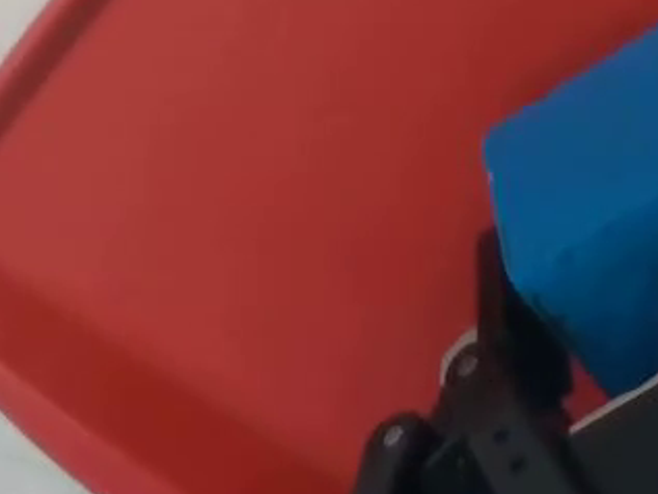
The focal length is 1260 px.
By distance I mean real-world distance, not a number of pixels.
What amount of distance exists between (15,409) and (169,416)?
4.2 centimetres

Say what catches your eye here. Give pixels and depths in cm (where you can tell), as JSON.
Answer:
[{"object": "red tray", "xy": [272, 133], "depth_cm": 32.8}, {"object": "large blue block", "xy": [615, 206]}]

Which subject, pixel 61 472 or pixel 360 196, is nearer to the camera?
pixel 360 196

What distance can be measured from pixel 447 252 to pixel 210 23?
86mm

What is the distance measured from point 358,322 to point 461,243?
0.041 metres

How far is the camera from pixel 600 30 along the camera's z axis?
0.301m

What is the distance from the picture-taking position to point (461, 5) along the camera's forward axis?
0.991 feet

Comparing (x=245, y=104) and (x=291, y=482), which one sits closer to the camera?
(x=245, y=104)

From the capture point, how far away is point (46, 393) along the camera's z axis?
1.174 feet

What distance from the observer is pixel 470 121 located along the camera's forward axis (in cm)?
31.9

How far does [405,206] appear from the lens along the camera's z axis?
1.104 ft

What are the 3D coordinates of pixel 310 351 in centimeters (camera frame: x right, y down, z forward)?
(-0.6, 3.1, 36.9)

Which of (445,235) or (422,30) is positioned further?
(445,235)

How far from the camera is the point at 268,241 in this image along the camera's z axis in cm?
34.8

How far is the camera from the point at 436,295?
35.2cm

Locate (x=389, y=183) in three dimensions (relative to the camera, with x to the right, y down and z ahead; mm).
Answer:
(16, -17, 333)

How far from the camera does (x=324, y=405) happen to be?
0.381 meters

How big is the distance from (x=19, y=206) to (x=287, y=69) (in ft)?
0.281
